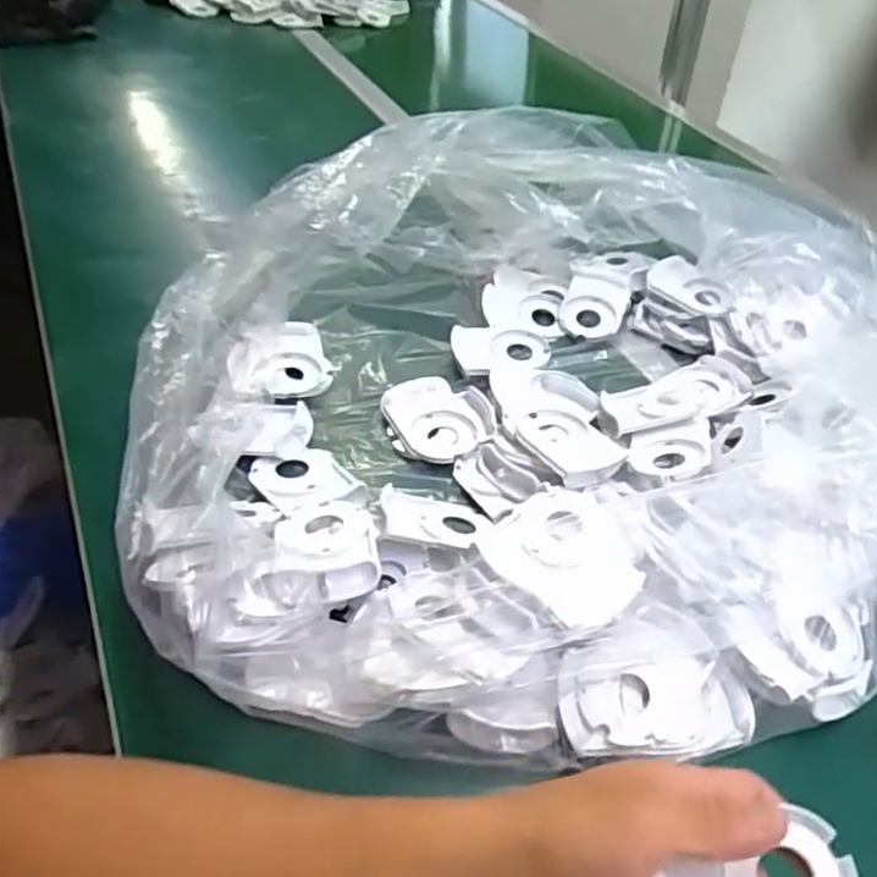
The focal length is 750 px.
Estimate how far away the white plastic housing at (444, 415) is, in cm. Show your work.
Opposite edges: (382, 414), (495, 414)
True span ≈ 8.7 cm
Span in the image = 495 - 382 = 113 px
Distance from the camera = focal length * true span / span in the image = 750 * 8.7 / 113 = 57.7 cm
